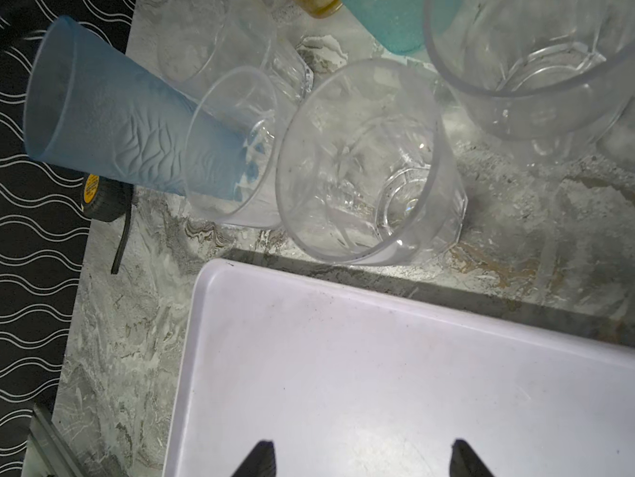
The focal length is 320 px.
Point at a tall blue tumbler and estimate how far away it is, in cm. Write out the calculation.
Pixel: (106, 121)
Edge pixels: (96, 174), (160, 79)
Apparent size = √((160 − 96)² + (174 − 79)²) = 115 px
Actual size ≈ 7.5 cm
Distance from the camera = focal length × actual size ÷ apparent size = 320 × 7.5 ÷ 115 = 20.9 cm
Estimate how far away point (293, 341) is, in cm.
25.6
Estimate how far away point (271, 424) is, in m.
0.260
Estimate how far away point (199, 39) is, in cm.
36.5
